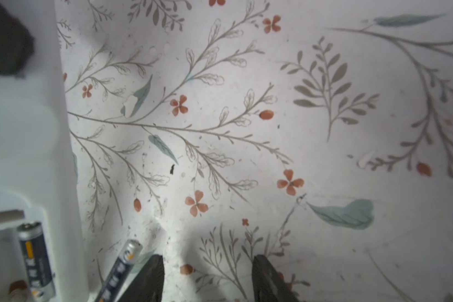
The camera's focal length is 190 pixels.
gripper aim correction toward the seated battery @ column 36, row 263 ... left by 8.3 centimeters / up by 0.5 centimeters
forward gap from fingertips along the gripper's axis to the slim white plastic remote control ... 0.6 centimeters
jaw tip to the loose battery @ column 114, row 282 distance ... 5.2 centimeters
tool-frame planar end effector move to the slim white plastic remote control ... left by 7.6 centimeters / up by 6.6 centimeters
